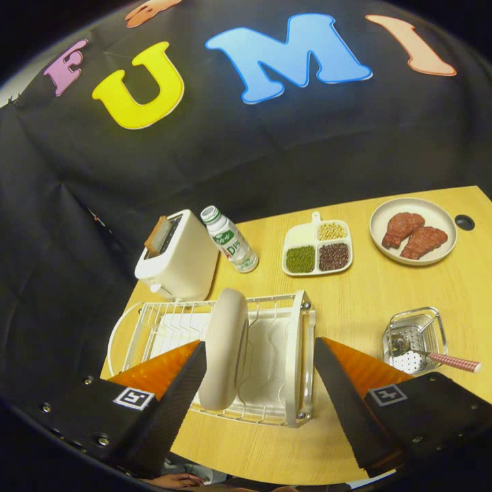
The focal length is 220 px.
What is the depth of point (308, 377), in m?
0.30
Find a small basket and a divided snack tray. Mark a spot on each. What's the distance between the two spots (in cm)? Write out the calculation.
Small basket: pixel (416, 325), depth ≈ 27.4 cm
Divided snack tray: pixel (300, 237), depth ≈ 53.9 cm
Difference across the image ≈ 22.8 cm
Depth difference = 53.9 - 27.4 = 26.5 cm
Total distance = sqrt(difference across the image^2 + depth difference^2) = sqrt(22.8^2 + 26.5^2) = 35.0 cm
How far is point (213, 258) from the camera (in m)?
0.57
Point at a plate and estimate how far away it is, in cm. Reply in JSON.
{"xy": [437, 219], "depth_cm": 40.0}
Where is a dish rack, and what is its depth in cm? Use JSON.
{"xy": [273, 398], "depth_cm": 28.6}
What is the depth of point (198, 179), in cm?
62.7
